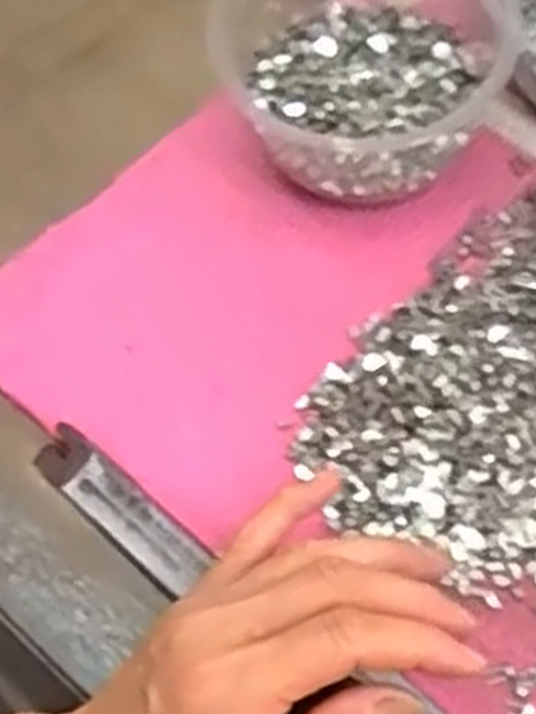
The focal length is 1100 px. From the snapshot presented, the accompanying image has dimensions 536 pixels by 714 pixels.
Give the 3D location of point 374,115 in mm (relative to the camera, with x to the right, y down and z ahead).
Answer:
(43, -94, 453)

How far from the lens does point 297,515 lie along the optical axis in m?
0.360

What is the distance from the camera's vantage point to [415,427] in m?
0.397

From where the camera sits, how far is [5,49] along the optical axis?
53.4cm

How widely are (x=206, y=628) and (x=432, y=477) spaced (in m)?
0.112

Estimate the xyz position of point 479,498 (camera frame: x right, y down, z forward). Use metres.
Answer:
(0.076, 0.051, 0.388)

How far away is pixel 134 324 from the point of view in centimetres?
44.4

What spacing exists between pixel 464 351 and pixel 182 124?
0.168 meters

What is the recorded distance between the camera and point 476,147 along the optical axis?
46.1 centimetres

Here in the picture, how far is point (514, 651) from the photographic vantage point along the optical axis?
36.3cm

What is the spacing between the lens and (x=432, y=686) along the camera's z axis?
0.357 meters

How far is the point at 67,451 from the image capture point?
0.412 m

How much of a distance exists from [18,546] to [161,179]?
165mm

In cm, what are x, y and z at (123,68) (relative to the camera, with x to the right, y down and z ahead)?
(-6.4, -12.7, 52.0)

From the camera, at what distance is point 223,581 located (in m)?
0.350

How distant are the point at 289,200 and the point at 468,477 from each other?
0.462 feet
